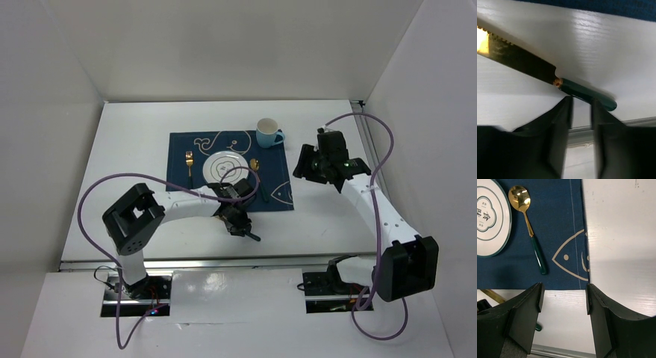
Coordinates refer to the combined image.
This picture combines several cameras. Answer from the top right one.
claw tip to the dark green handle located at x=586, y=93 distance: 0.9 centimetres
